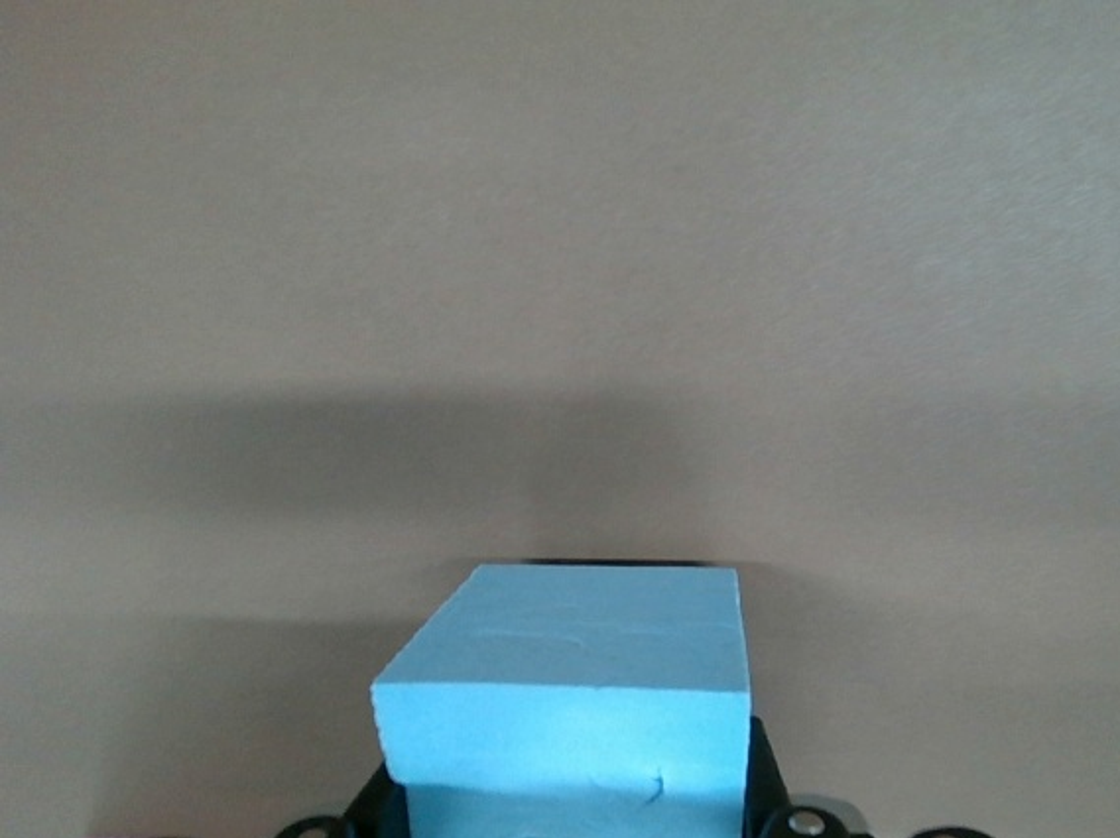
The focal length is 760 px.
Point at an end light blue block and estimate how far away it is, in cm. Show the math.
Pixel: (561, 717)
Edge pixels: (384, 754), (746, 754)
Apparent span = 746 - 384 = 362 px
True span ~ 6.0 cm
Distance from the camera = focal length * true span / apparent span = 760 * 6.0 / 362 = 12.6 cm
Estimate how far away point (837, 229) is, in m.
0.169
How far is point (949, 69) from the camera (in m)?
0.161
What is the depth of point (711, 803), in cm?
12.3
